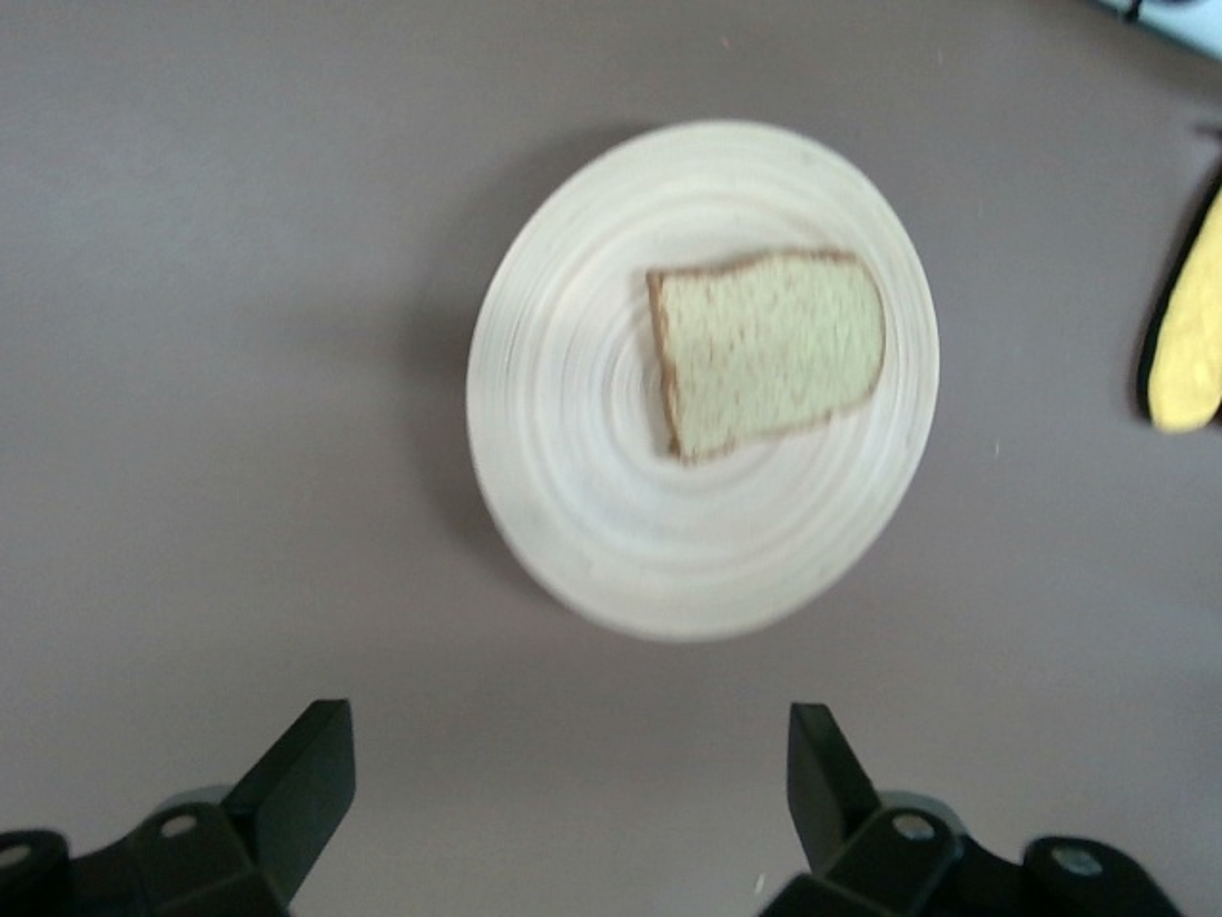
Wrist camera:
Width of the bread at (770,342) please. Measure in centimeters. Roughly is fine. 14 cm.
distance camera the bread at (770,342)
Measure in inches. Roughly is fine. 18 in.
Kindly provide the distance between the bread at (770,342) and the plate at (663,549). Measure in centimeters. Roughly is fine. 15 cm.
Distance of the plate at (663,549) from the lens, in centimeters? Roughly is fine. 48 cm.
